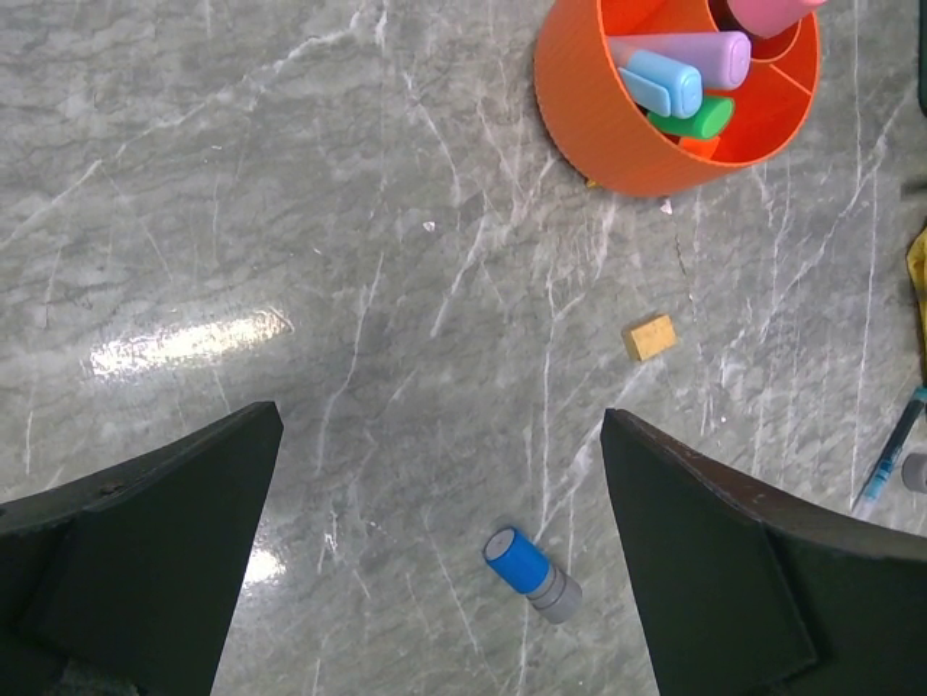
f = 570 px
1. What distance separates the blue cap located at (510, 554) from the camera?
That's 32.9 centimetres.
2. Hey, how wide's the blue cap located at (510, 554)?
Somewhere near 2.6 centimetres.
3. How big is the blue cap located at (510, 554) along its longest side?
I'd say 3.9 centimetres.
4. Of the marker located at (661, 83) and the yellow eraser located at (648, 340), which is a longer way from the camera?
The yellow eraser is more distant.
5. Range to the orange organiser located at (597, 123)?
Close to 30.8 centimetres.
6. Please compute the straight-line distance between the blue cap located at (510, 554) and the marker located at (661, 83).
That's roughly 25.9 centimetres.
